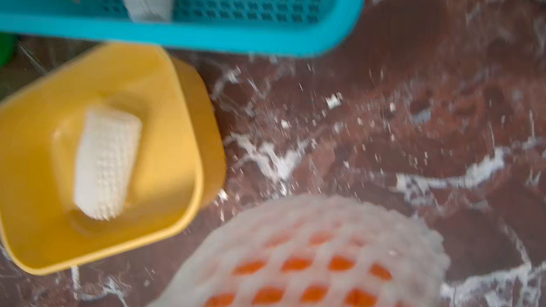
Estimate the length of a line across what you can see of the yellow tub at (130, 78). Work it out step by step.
Actual span ≈ 16.6 cm
Edge pixels: (73, 60), (129, 250)
Apparent span = √((129 - 73)² + (250 - 60)²) = 198 px
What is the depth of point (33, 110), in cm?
31.4
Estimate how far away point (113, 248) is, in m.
0.257
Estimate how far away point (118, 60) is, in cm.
27.4
